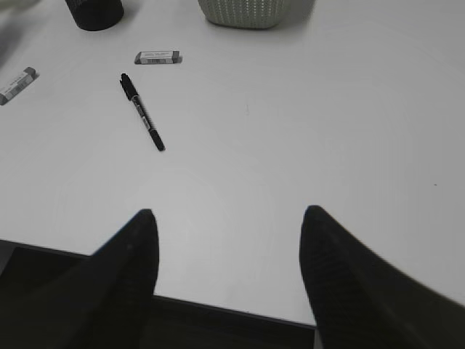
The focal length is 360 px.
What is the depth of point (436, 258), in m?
0.329
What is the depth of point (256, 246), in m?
0.344
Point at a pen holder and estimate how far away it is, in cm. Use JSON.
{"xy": [92, 14], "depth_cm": 52.6}
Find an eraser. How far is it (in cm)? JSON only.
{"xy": [149, 57], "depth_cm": 49.2}
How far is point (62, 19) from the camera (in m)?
0.567
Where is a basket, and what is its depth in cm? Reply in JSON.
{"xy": [240, 14], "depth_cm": 50.1}
